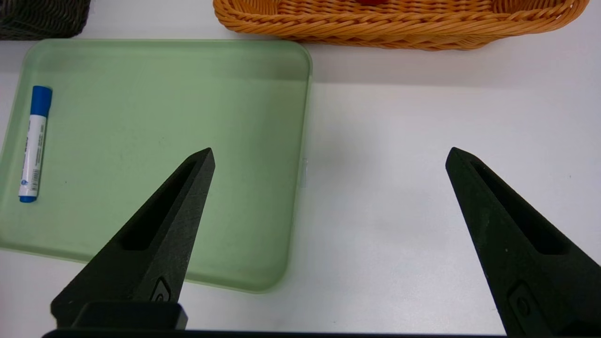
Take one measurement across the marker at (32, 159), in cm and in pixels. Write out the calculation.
Physical size ≈ 14.5 cm
Opposite edges: (27, 202), (43, 86)
Size in the image = √((43 - 27)² + (202 - 86)²) = 117 px
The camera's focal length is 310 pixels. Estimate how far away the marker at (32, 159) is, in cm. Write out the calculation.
Distance = focal length · physical size / size in the image = 310 · 14.5 / 117 = 38.4 cm
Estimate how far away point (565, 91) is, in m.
0.29
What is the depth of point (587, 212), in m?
0.27
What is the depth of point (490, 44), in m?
0.31
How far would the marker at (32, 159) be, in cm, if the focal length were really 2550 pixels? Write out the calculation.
Distance = focal length · physical size / size in the image = 2550 · 14.5 / 117 = 316.0 cm
